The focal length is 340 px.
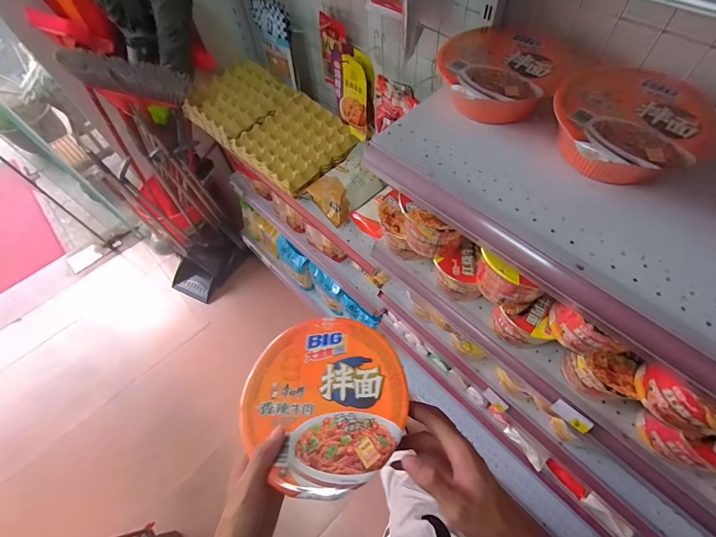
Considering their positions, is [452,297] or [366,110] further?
[366,110]

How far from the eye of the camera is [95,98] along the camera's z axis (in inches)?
48.46

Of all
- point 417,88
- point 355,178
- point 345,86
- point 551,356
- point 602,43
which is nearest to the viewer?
point 602,43

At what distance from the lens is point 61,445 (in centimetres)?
129.3

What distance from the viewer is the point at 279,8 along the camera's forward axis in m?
0.925

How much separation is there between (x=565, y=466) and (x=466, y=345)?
368 millimetres

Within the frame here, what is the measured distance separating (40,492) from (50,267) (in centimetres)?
100.1

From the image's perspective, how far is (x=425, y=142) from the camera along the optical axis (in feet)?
1.652

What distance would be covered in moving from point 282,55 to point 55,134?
70.47 inches

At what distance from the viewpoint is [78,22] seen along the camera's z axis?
115.0cm

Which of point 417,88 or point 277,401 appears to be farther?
point 417,88

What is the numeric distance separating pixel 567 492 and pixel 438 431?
78.4 centimetres

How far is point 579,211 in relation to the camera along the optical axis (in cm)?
42.0

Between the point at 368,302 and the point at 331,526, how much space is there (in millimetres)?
776

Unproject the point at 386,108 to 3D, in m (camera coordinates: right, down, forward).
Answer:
(0.065, -0.361, 0.763)

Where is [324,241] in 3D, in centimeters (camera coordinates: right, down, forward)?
(-11.1, -8.8, 112.6)

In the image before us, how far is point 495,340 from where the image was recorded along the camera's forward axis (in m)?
0.642

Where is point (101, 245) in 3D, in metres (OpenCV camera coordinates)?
(-1.328, -0.119, 1.764)

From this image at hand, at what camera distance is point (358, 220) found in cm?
87.8

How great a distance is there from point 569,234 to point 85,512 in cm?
177.0

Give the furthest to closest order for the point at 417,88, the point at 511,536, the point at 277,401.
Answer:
the point at 417,88 → the point at 277,401 → the point at 511,536

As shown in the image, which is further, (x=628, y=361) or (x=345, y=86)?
(x=345, y=86)

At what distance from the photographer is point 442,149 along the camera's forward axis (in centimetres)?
49.4
